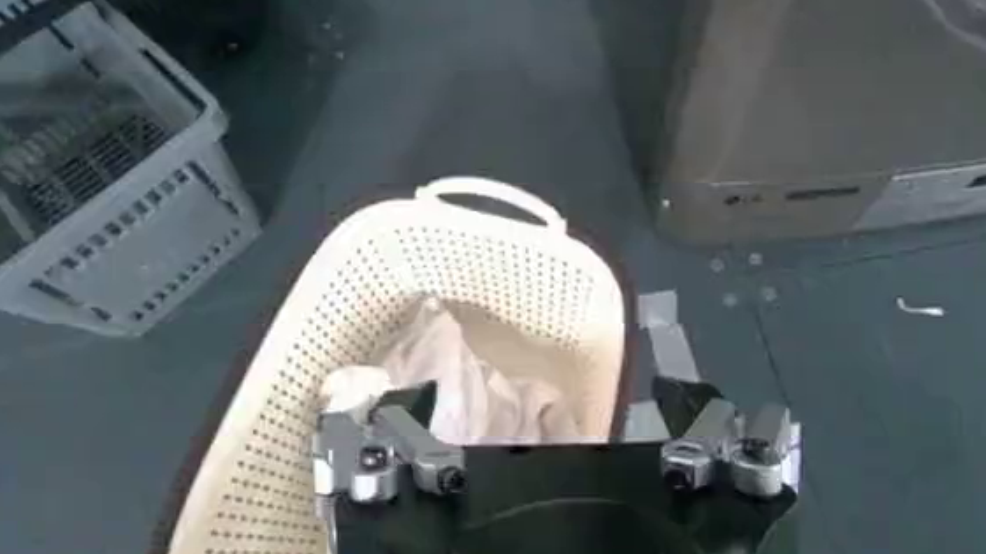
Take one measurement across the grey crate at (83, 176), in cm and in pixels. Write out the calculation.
Physical size: about 35.0 cm
Edge pixels: (111, 6), (111, 335)
Apparent size = 335 - 6 = 329 px
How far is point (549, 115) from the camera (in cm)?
80.0
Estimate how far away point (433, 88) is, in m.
0.84
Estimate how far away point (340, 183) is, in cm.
76.8
